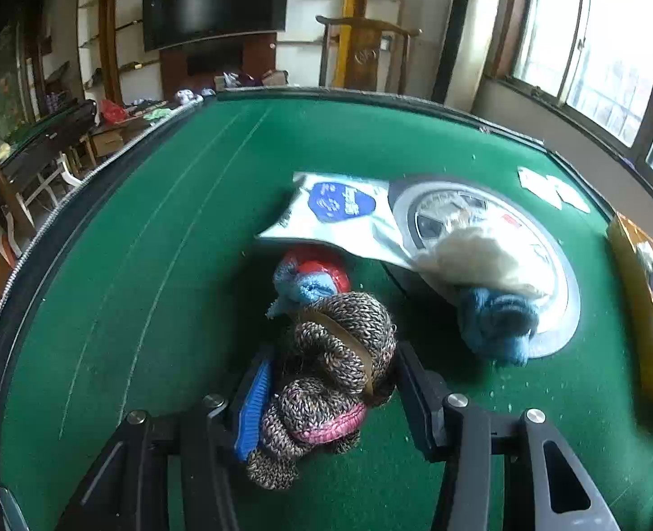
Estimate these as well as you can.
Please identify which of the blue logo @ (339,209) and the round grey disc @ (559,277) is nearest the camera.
The blue logo
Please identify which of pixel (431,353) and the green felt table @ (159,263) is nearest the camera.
Pixel (431,353)
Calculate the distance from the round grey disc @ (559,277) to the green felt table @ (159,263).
~35.7 cm
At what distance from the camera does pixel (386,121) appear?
~42.4 cm
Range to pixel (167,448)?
~6.0 cm
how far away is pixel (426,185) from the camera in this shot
~27.8 cm
